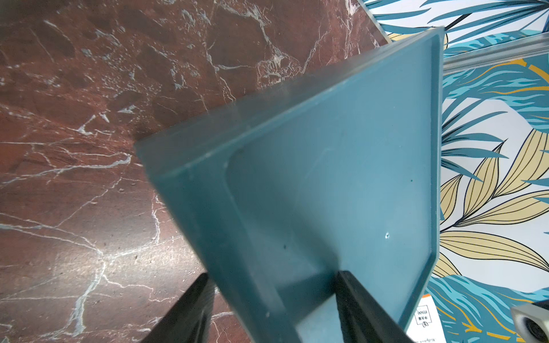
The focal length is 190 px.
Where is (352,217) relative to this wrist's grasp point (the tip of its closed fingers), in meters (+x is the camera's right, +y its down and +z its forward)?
(0.041, -0.027, 0.004)

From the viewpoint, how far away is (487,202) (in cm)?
50.5

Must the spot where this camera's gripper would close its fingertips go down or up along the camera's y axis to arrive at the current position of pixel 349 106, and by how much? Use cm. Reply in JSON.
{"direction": "up", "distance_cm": 7.7}

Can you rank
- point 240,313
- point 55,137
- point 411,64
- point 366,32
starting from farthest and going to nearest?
1. point 366,32
2. point 55,137
3. point 411,64
4. point 240,313

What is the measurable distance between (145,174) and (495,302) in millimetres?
805

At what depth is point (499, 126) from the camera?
0.506m

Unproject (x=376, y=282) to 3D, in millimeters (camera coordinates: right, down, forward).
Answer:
(68, 69, 126)

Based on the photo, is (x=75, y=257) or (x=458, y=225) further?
(x=458, y=225)

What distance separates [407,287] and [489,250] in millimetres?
556

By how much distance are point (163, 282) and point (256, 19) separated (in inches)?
14.71

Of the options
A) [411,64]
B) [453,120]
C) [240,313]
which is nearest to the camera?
[240,313]

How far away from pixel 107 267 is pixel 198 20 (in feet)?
0.975

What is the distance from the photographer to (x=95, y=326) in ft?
0.714

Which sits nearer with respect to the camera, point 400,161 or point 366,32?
point 400,161

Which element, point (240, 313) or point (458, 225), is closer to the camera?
point (240, 313)

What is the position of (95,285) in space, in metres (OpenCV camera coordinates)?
(-0.199, 0.120, 0.213)

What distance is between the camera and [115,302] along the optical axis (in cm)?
22.6

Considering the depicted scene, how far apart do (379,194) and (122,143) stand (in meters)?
0.253

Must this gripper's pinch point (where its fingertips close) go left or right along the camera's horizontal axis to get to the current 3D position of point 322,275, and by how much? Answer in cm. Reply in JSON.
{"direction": "right", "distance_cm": 2.4}

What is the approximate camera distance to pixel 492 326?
1.556 ft

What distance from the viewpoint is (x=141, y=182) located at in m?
0.227

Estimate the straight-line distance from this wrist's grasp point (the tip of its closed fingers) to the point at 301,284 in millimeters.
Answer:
18

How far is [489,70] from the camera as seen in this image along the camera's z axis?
1.762 feet

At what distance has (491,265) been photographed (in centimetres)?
48.6

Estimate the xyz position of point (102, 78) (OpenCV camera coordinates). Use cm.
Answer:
(-17.5, -8.9, 19.5)

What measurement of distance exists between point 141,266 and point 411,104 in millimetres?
315

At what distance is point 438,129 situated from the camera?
14.2 cm
